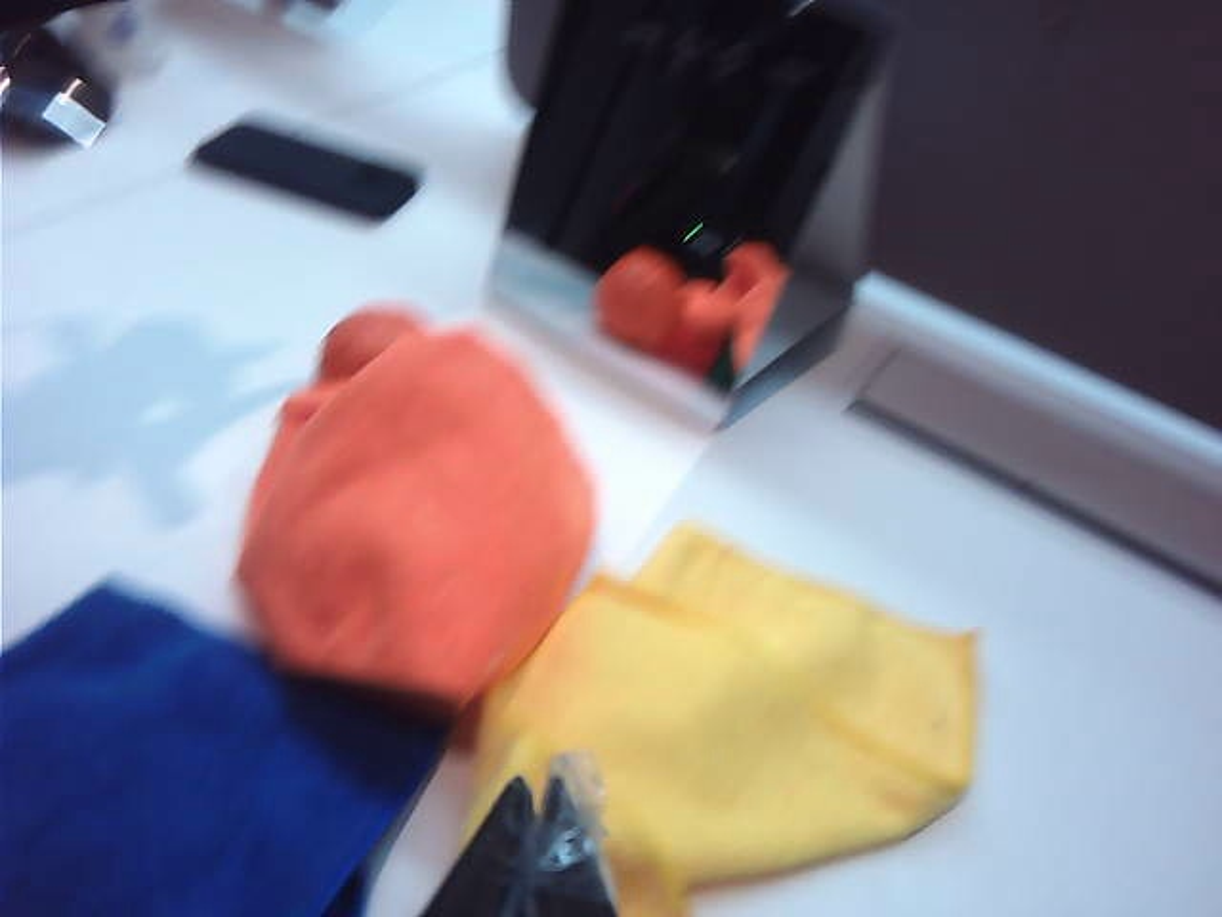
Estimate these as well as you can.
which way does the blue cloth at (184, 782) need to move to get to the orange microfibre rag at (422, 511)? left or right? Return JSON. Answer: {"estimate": "right"}
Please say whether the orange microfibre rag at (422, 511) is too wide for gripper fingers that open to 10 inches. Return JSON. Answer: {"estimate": false}
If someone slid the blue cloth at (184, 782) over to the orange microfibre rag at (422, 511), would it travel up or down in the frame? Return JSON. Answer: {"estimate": "up"}
